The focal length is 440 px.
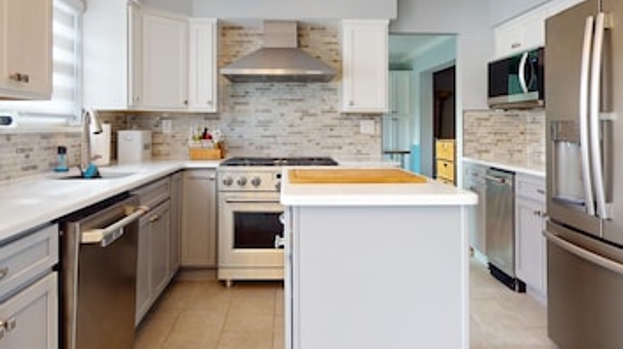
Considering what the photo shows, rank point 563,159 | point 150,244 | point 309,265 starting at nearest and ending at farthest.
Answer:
point 309,265 → point 563,159 → point 150,244

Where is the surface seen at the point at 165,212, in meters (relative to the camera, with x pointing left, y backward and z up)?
(0.98, -2.94, -0.23)

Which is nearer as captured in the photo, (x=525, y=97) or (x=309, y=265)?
(x=309, y=265)

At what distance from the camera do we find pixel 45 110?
2.73 meters

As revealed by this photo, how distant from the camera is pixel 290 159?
3595 mm

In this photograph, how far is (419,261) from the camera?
4.79 ft

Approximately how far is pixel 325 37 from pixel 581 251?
2.65m

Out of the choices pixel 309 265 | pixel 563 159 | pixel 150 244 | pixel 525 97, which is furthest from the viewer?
pixel 525 97

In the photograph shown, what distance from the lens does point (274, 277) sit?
10.9 ft

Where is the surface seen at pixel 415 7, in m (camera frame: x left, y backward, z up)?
(-0.97, -3.94, 1.56)

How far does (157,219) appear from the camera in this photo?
2.79 m

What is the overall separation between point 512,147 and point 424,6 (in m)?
1.53

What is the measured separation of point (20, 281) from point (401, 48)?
5800 mm

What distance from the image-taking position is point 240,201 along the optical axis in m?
3.29

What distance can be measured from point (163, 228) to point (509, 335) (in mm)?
2177

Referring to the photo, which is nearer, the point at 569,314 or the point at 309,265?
the point at 309,265

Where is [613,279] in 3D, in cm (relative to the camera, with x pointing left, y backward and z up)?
(-125, -193, -42)

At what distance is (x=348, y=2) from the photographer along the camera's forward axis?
11.5 ft

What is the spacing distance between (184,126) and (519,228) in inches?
109

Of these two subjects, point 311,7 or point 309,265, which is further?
point 311,7

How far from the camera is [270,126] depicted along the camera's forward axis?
3.92m

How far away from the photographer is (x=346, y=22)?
11.7 ft

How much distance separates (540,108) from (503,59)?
500mm
